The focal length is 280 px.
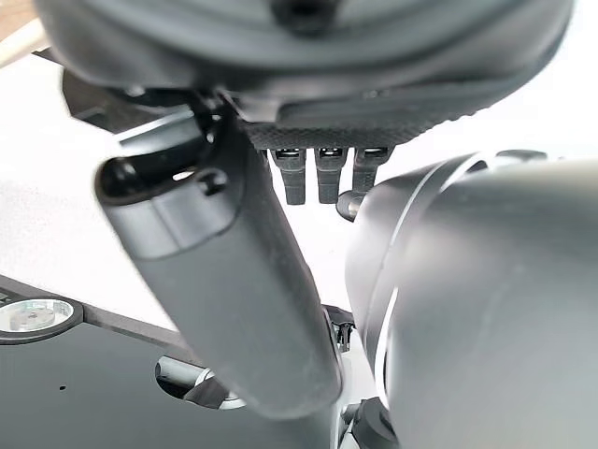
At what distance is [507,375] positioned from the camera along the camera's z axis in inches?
2.33

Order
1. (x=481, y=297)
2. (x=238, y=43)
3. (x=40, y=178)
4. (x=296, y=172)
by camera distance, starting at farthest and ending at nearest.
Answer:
(x=40, y=178), (x=296, y=172), (x=481, y=297), (x=238, y=43)

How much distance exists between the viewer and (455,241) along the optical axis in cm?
8.0

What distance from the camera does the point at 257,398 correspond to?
2.99 inches

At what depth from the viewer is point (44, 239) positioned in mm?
677

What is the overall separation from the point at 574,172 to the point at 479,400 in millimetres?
60

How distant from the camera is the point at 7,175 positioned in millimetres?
670

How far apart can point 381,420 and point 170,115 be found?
0.39 m

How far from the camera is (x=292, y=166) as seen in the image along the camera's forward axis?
12.8cm

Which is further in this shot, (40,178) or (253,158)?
(40,178)

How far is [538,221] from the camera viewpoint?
0.07m

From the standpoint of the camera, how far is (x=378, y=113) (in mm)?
64

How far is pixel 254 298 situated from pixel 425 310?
0.05 metres

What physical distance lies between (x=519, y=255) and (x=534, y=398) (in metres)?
0.03

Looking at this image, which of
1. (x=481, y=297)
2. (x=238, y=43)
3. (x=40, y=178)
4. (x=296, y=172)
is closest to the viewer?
(x=238, y=43)

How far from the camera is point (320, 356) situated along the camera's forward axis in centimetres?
7.9

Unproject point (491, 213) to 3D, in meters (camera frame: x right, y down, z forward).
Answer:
(0.051, -0.005, 0.076)

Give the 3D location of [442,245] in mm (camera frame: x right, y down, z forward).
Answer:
(42, 4, 82)

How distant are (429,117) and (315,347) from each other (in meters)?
0.06

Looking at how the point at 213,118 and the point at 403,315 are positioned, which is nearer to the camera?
the point at 213,118

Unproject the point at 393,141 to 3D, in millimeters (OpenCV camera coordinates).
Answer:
(28, -26, 84)

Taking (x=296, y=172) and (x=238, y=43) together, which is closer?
(x=238, y=43)
